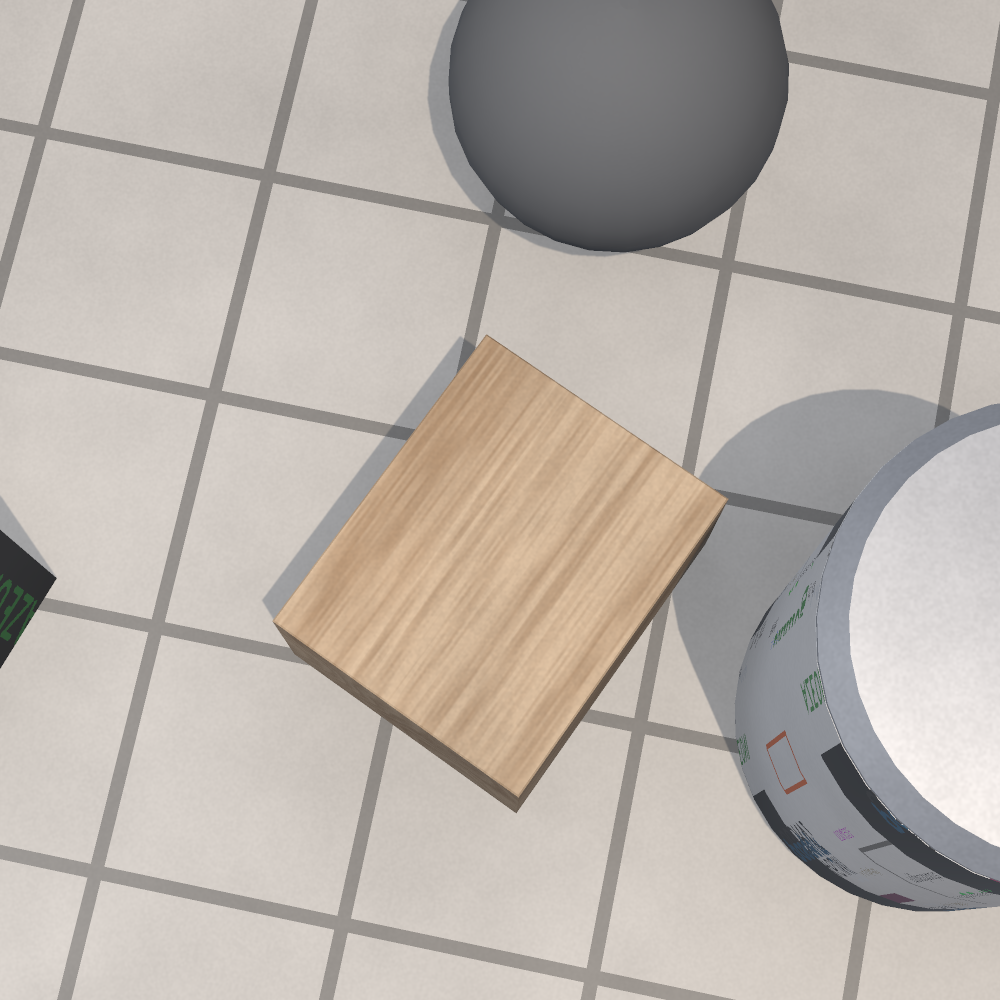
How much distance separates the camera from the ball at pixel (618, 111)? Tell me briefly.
355 mm from the camera.
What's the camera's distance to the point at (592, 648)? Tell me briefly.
The depth is 353 mm.
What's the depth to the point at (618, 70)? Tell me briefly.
That's 353 mm.
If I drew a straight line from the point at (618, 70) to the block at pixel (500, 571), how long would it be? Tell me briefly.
93 mm or so.
